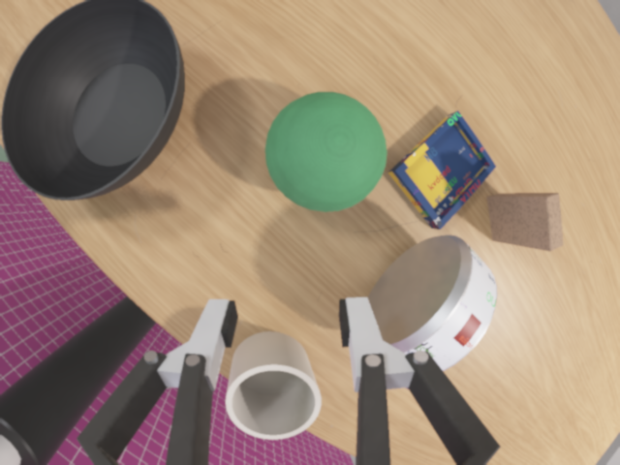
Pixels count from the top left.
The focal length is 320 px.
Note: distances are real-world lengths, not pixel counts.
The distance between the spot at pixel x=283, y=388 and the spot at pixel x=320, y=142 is 17.2 centimeters.
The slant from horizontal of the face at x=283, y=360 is 89°.
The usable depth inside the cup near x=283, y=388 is 4.6 centimeters.
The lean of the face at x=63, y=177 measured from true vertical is 25°.
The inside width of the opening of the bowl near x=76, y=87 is 11.7 centimeters.
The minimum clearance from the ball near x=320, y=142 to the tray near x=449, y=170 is 2.2 centimeters.
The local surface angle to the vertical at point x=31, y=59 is 4°.
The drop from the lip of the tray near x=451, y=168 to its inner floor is 0.8 centimeters.
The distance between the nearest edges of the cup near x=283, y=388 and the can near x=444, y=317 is 3.5 centimeters.
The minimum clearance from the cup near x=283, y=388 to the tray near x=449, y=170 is 12.5 centimeters.
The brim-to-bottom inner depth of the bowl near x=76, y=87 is 5.5 centimeters.
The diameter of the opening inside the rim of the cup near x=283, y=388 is 4.8 centimeters.
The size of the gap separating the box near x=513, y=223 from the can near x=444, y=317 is 4.9 centimeters.
